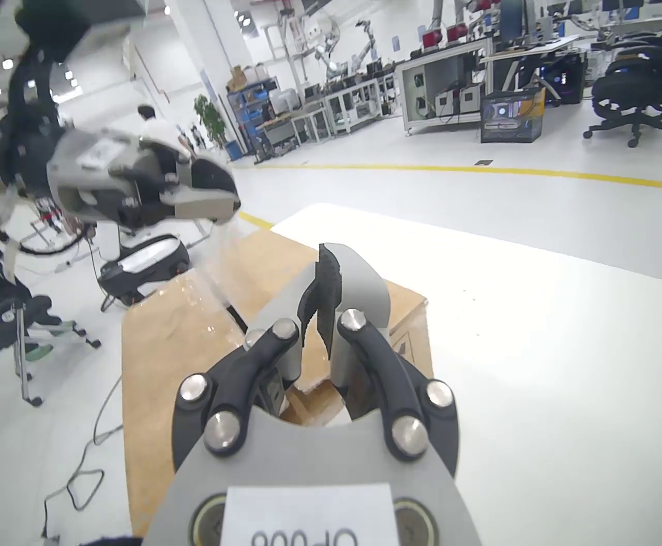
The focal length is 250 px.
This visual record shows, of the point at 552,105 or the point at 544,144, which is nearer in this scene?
the point at 544,144

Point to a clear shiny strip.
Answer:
(220, 258)

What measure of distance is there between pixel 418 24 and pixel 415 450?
264.81 inches

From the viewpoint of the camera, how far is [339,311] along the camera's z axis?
0.095 meters

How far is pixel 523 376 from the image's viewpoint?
26.4 cm

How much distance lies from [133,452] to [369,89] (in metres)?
6.009

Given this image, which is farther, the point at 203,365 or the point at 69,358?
the point at 69,358

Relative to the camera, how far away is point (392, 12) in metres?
4.532

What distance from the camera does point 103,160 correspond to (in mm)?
167

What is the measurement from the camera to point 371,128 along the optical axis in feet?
14.644

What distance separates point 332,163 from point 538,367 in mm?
3537

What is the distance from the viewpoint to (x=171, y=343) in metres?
0.252

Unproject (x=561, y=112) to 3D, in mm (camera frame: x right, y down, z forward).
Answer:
(2728, -1737, 2438)

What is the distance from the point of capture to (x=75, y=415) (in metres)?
1.260

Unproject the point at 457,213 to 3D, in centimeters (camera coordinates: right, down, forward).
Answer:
(93.7, -36.5, 162.0)

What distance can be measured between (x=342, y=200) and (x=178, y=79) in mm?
6121

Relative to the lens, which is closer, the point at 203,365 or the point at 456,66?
the point at 203,365

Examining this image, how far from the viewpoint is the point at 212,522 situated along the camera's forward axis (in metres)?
0.050
